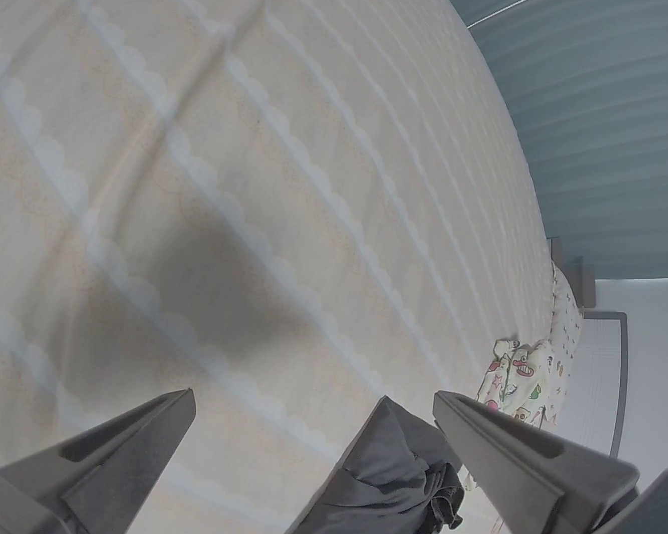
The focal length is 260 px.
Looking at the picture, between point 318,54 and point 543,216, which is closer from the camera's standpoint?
point 318,54

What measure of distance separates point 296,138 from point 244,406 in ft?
0.668

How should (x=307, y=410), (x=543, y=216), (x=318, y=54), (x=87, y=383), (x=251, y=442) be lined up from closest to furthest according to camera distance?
(x=87, y=383) → (x=251, y=442) → (x=307, y=410) → (x=318, y=54) → (x=543, y=216)

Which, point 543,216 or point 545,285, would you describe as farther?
point 543,216

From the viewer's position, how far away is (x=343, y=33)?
0.242 m

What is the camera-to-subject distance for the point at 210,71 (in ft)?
0.483

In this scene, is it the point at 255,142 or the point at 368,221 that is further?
the point at 368,221

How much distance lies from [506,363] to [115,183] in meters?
0.644

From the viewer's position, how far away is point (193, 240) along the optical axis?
0.143 meters

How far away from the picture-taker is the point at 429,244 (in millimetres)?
310

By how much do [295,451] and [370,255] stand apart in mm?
180

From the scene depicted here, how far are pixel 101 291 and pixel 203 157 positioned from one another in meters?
0.102

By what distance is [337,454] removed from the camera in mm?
205

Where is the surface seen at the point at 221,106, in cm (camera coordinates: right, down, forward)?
(-7.7, -11.4, 15.4)

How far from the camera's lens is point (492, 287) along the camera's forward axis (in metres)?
0.468

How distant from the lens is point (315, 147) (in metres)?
0.206

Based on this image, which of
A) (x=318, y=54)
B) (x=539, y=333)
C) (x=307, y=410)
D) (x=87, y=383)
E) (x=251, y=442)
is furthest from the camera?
(x=539, y=333)

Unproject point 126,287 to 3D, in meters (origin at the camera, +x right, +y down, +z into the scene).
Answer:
(-0.112, 0.011, 0.116)

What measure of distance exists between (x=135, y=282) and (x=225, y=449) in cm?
12.3

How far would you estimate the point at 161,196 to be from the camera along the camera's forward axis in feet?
0.429

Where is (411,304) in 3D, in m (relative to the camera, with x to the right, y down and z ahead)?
(0.086, 0.041, 0.281)

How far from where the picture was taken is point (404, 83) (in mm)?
309

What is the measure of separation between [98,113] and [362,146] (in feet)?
0.716
